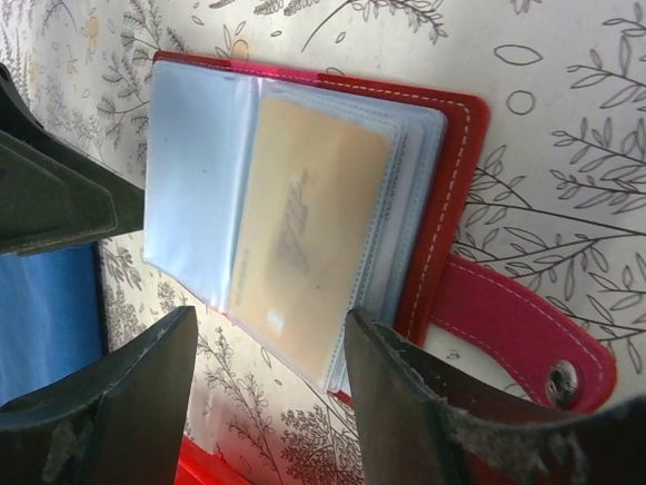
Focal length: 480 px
d_depth(the spot at pixel (97, 329), the spot at pixel (240, 146)): 0.13m.
estimated 3D distance, the spot at pixel (218, 454) to the spot at pixel (126, 169): 0.16m.
the spot at pixel (88, 443) depth value: 0.06m.
camera depth of the spot at pixel (126, 169): 0.26m.
